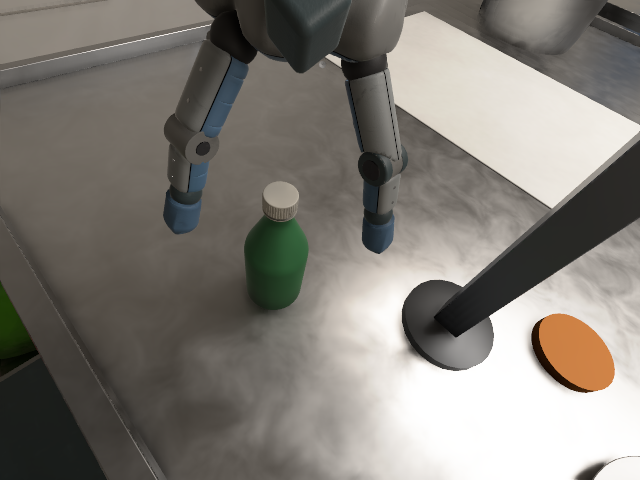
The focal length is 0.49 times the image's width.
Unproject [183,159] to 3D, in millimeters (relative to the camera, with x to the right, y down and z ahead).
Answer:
(-73, -43, 174)

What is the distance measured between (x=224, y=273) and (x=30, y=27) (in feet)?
5.11

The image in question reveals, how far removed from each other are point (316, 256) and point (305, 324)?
0.10 m

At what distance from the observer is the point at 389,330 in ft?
1.38

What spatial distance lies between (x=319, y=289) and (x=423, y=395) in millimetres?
177

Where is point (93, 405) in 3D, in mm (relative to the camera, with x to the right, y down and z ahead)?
(-210, 153, 301)

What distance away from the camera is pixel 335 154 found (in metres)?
0.60

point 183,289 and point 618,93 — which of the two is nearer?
point 183,289

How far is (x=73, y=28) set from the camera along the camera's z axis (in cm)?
135.0

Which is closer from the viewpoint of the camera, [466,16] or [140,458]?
[140,458]

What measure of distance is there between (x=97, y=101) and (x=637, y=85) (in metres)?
1.44

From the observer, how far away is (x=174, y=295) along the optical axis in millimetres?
403

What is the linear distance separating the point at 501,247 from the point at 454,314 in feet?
0.70

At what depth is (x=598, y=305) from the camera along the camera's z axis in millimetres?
492

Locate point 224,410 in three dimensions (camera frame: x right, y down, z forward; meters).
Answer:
(-0.100, 0.179, 0.341)

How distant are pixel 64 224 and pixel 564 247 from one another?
563 millimetres

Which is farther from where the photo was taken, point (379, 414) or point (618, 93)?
point (618, 93)

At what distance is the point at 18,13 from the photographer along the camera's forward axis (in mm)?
1207

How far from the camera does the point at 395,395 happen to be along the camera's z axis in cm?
37.5

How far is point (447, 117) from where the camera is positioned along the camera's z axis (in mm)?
720

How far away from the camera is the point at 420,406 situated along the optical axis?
37.2 centimetres

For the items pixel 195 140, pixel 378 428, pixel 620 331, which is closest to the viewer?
pixel 195 140

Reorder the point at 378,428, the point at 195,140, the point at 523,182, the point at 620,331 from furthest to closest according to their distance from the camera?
the point at 523,182 → the point at 620,331 → the point at 378,428 → the point at 195,140
